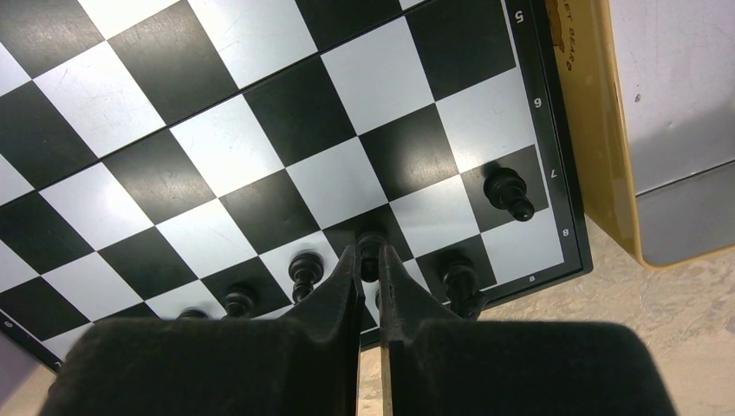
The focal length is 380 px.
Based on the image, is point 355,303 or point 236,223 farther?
point 236,223

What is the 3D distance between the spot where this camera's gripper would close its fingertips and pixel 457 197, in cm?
4.4

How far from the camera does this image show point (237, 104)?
0.448 feet

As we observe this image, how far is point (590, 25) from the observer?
4.15 inches

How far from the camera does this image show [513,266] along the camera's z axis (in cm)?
17.8

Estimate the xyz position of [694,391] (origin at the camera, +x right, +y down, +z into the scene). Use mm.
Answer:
(222, 123, 258)

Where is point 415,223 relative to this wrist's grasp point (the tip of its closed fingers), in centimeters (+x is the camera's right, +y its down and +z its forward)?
(1.9, -1.1, 1.4)

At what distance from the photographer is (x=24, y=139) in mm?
139

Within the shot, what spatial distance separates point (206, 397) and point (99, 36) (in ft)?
0.468

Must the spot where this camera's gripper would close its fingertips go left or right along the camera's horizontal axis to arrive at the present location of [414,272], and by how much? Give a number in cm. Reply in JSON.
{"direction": "right", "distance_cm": 2.0}

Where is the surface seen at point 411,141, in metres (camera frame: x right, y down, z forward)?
(0.014, -0.028, 0.147)

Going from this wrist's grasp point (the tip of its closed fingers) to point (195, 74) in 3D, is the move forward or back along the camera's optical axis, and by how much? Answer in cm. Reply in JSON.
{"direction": "back", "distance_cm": 1.9}

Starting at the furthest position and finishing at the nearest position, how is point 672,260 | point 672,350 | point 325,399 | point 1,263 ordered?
1. point 672,350
2. point 1,263
3. point 672,260
4. point 325,399

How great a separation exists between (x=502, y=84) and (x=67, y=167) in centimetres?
17.0

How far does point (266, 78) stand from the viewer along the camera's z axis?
0.133m

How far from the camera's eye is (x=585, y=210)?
6.62 inches

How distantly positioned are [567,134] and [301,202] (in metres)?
0.111

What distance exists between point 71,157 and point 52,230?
0.038 meters

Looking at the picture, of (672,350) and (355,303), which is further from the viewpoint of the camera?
(672,350)

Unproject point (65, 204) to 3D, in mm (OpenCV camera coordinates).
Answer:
(-126, -4, 152)

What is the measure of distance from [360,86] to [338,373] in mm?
107

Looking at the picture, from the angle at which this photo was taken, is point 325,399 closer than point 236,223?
Yes

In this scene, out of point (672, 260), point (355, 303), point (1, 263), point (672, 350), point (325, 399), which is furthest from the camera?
point (672, 350)

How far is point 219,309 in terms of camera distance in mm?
182

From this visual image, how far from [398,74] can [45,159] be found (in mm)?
138

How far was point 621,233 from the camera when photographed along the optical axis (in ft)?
0.463

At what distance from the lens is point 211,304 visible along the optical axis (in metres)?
0.180
